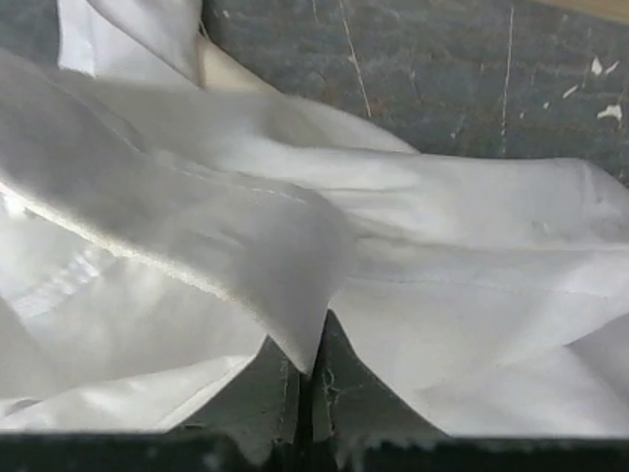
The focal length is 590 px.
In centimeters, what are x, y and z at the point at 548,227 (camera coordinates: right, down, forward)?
(9.5, -0.4, 23.7)

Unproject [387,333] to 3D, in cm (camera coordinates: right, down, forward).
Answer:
(2.8, 3.8, 22.7)

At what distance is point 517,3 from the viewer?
0.312 metres

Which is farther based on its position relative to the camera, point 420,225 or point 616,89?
point 616,89

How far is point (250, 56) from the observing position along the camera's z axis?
353mm

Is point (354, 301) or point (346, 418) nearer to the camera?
point (346, 418)

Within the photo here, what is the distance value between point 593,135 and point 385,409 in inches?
9.96

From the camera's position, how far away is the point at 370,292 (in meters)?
0.232

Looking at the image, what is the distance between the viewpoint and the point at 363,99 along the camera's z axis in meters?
0.328

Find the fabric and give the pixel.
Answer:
(138,233)

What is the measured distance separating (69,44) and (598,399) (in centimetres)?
37.3

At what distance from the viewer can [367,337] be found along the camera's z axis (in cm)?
22.5

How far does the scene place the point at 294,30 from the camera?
348 millimetres

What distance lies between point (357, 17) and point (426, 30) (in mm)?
41

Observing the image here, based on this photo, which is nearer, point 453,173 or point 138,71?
point 453,173

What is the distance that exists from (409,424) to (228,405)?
27 millimetres

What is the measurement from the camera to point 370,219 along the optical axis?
0.795ft

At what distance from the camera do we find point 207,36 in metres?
0.364
